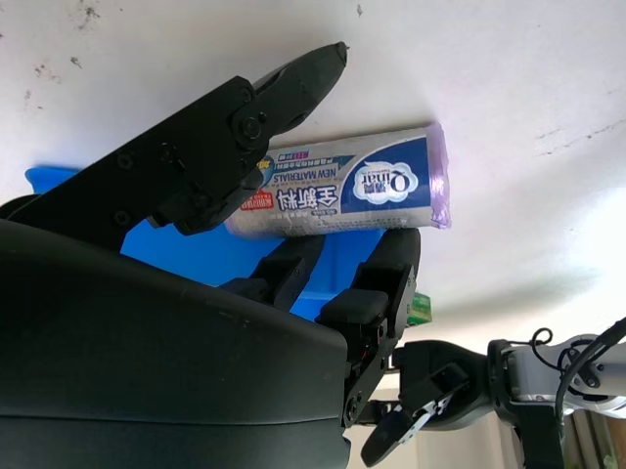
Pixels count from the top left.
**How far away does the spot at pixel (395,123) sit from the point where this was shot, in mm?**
199 mm

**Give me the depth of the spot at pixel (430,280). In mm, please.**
371 mm

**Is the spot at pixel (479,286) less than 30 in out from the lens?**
Yes

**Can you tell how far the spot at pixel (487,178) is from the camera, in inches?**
9.2 in

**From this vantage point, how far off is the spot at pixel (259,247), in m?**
0.225 m

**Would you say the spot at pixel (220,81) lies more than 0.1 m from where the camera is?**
Yes

